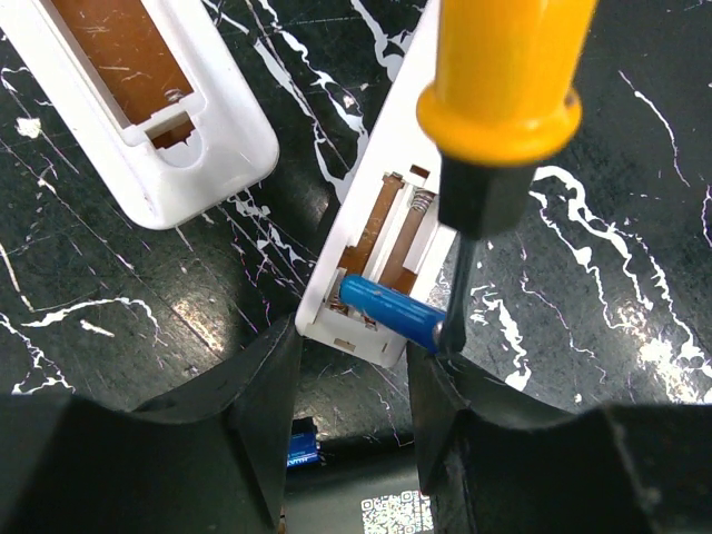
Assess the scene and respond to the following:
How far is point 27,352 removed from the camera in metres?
0.140

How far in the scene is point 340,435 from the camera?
16.4 centimetres

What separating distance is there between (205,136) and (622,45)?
14.8 cm

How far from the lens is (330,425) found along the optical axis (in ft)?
0.532

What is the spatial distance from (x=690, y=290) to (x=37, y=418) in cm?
21.8

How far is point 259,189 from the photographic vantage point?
0.468ft

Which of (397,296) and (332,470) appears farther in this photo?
(332,470)

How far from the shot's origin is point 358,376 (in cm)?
16.0

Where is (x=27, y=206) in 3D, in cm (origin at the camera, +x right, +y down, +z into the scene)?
(-10.2, -2.0, 13.2)

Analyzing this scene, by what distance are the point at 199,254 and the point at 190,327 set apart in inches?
1.00

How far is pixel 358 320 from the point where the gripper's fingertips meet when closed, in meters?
0.015

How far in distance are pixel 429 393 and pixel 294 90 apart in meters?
0.105

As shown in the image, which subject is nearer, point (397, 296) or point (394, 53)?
point (397, 296)

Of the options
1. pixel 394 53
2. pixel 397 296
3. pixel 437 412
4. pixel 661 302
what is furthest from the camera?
pixel 661 302

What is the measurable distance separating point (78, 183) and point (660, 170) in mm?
207

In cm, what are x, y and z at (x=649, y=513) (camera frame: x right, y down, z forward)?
(2.0, 1.6, 2.9)

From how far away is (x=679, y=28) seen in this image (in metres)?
0.157

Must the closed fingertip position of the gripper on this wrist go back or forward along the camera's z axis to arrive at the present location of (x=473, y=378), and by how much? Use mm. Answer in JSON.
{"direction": "back", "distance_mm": 59}

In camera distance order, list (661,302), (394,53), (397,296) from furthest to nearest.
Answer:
(661,302), (394,53), (397,296)

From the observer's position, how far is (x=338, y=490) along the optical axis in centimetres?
15.2

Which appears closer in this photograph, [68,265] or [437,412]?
[437,412]

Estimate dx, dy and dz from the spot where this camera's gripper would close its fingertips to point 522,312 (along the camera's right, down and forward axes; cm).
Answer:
(6.5, -0.3, 1.8)

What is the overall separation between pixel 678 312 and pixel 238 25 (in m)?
0.200

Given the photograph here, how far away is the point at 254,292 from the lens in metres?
0.148

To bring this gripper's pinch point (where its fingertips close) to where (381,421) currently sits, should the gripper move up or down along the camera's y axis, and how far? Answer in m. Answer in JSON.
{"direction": "down", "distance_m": 0.038}

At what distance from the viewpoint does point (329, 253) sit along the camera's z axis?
13.2 centimetres

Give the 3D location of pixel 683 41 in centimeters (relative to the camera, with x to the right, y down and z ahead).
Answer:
(12.0, -8.4, 15.8)
